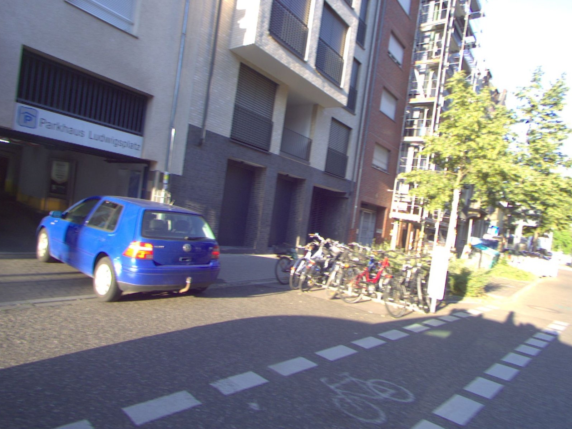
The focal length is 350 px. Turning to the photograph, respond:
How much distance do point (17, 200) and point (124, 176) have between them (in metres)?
10.6

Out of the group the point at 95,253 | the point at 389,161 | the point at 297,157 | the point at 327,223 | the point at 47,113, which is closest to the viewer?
the point at 95,253

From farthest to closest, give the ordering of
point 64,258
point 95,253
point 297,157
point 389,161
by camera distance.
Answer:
point 389,161 → point 297,157 → point 64,258 → point 95,253

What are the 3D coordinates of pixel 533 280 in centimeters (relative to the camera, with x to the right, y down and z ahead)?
(1313, 334, 1793)

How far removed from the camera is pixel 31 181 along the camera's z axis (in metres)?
14.2

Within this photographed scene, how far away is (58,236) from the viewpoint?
6251 millimetres

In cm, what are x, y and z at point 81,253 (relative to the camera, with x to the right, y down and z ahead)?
(-311, 58, 557)

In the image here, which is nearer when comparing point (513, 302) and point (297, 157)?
point (513, 302)

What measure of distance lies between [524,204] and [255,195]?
14.6 metres

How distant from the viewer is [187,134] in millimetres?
9558

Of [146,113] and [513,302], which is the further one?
[513,302]

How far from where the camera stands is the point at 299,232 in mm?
13812

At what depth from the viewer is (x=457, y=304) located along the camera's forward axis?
27.3 ft

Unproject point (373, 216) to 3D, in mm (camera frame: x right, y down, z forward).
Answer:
(5027, 128, 19992)

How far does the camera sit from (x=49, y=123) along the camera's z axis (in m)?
7.39

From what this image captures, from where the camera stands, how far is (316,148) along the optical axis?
14.0 metres

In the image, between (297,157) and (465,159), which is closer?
(465,159)

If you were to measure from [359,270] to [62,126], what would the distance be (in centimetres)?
666

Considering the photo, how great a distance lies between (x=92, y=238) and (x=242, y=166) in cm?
687

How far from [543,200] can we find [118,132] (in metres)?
19.0

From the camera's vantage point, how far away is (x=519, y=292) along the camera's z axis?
12185 mm

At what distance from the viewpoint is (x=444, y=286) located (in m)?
6.84

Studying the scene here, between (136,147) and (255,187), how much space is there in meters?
4.47
